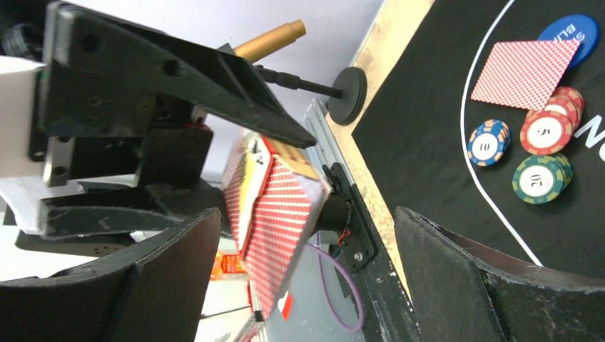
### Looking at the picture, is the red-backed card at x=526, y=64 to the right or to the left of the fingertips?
right

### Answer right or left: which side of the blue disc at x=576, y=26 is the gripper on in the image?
left

